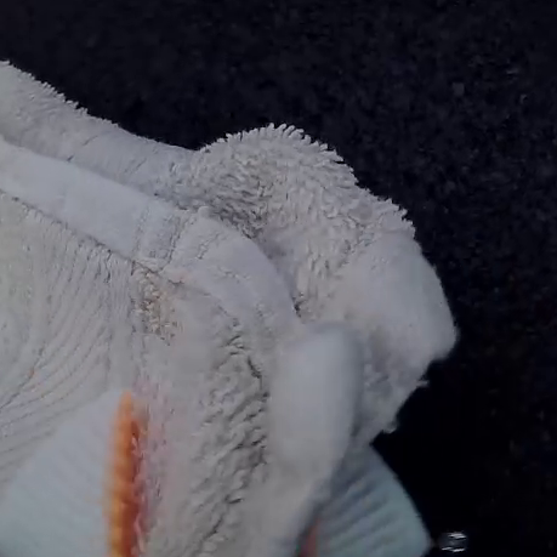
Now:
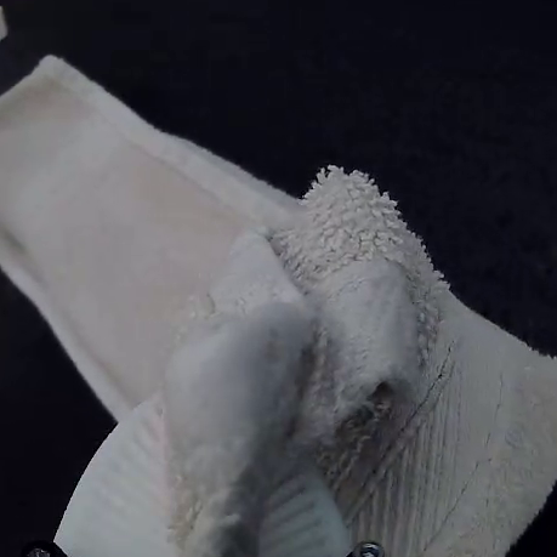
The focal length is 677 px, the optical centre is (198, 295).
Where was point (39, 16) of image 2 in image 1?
out of view
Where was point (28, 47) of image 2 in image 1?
out of view
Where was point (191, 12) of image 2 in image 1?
out of view
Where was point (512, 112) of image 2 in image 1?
out of view
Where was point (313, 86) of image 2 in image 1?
out of view
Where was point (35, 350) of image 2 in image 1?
out of view
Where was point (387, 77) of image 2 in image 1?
out of view
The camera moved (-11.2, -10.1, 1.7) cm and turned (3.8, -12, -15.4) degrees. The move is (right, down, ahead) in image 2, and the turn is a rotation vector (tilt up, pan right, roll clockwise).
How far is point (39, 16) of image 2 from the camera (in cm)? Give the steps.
In image 1: out of view, so can't triangulate
Depth by eye: about 40.3 cm
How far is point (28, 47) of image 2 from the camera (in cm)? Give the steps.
In image 1: out of view, so can't triangulate
Depth by eye: about 39.1 cm
